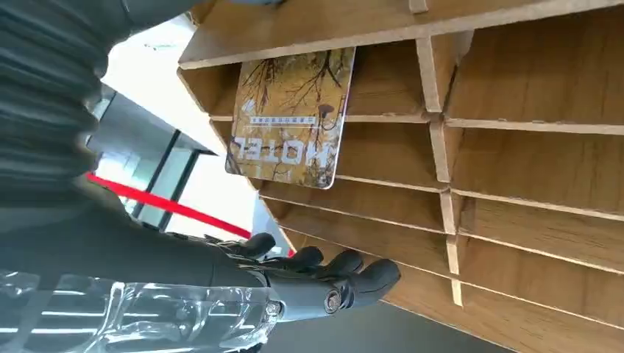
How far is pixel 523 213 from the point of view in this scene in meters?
0.104

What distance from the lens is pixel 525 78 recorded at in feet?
0.245

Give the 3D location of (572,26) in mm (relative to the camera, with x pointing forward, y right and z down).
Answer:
(75, 61, -36)

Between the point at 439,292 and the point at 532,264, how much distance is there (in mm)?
48

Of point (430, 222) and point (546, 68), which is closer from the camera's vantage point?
point (546, 68)

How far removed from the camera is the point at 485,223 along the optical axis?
0.108 m

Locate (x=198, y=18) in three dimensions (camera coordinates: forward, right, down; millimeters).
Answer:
(129, -47, -65)

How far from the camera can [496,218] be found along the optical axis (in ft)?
0.351

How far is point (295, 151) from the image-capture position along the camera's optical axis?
0.108 meters

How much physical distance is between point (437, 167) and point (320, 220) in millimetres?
89

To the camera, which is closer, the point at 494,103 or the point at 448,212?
the point at 494,103

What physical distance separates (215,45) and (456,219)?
10.4 centimetres

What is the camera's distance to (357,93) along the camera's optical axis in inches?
3.89

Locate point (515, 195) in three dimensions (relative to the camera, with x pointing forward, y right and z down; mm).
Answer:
(86, 56, 5)

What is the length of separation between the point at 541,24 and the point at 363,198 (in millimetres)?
82

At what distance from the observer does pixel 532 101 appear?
7.2cm

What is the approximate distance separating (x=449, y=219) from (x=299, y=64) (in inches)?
2.90

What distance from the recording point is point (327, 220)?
0.554 feet

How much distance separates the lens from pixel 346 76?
99mm

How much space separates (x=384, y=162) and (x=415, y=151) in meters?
0.011

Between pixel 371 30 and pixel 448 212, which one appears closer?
pixel 371 30
